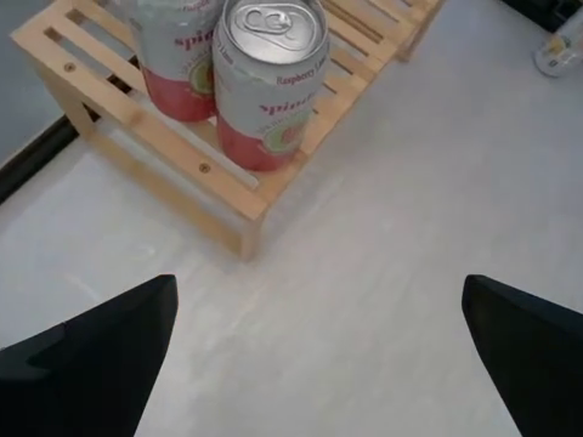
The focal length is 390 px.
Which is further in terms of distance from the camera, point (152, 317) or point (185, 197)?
point (185, 197)

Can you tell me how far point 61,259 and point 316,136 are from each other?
31.1 centimetres

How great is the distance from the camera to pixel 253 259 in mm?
452

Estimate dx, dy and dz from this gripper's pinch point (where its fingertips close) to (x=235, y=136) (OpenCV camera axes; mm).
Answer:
(-45, -75, 151)

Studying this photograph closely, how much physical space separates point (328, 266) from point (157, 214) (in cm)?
20.9

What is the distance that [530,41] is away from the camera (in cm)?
62.5

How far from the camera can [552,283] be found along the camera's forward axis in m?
0.501

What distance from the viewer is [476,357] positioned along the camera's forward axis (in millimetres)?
457

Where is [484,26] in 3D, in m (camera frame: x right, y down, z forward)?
(0.300, -0.301, 0.621)

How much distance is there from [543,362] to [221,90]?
202mm

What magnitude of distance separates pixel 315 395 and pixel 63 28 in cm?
42.0

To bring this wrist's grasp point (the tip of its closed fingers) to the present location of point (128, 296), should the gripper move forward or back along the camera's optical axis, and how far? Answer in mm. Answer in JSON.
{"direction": "back", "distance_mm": 20}

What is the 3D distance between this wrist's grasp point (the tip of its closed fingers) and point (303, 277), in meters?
0.350

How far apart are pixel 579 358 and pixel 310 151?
26.5 cm

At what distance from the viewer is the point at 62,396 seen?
61 millimetres

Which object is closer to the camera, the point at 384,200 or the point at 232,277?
the point at 232,277

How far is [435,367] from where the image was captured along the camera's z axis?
44.7 centimetres

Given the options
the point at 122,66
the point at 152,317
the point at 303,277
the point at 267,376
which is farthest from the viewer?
the point at 303,277

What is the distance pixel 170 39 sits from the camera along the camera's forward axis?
8.66 inches

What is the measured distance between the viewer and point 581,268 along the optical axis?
0.513m

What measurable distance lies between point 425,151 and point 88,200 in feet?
1.411

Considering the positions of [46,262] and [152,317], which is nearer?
[152,317]

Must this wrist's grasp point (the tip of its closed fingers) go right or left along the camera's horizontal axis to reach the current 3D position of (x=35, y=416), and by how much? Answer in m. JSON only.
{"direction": "left", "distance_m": 0.044}

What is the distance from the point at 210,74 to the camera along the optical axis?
25.7 cm

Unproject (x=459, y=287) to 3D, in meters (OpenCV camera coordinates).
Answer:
(0.203, 0.083, 0.481)

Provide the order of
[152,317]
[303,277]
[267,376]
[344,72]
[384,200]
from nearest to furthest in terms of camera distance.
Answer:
[152,317]
[344,72]
[267,376]
[303,277]
[384,200]

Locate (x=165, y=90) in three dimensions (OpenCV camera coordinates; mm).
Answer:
(-85, -87, 264)
